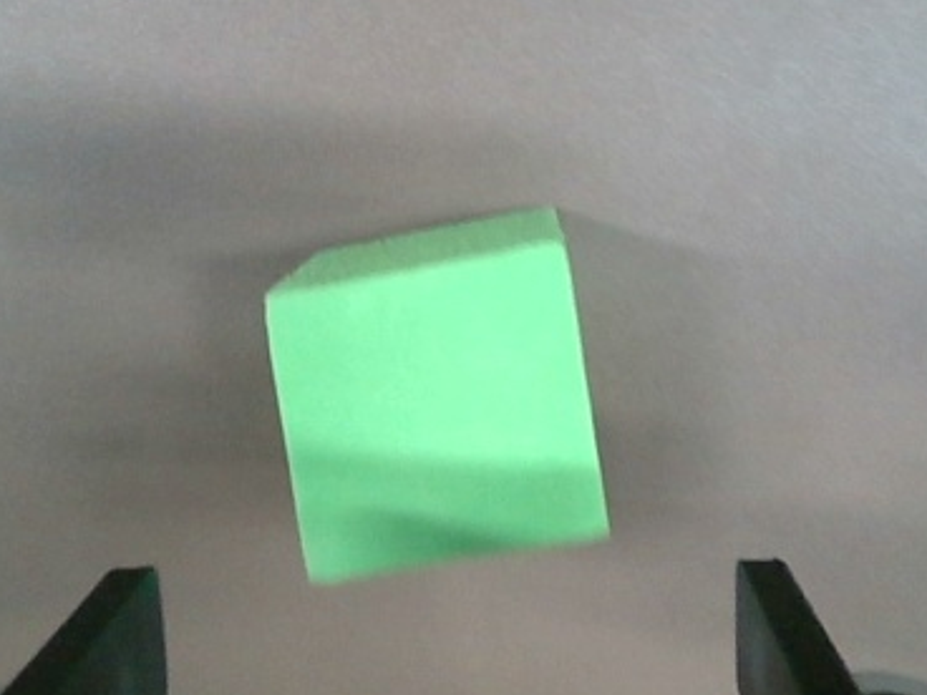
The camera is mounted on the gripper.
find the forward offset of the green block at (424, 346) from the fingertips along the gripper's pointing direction 2.7 centimetres
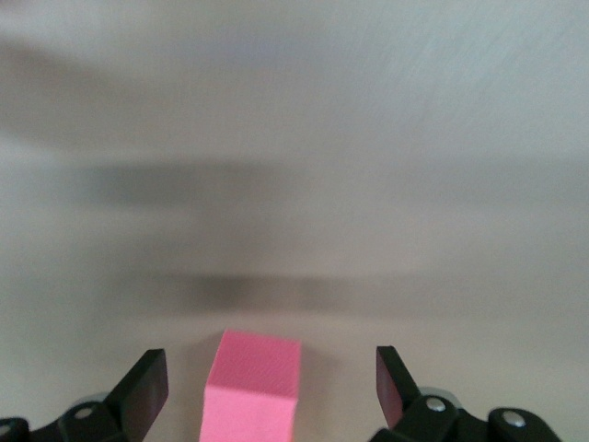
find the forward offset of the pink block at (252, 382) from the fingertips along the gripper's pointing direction 4.9 centimetres
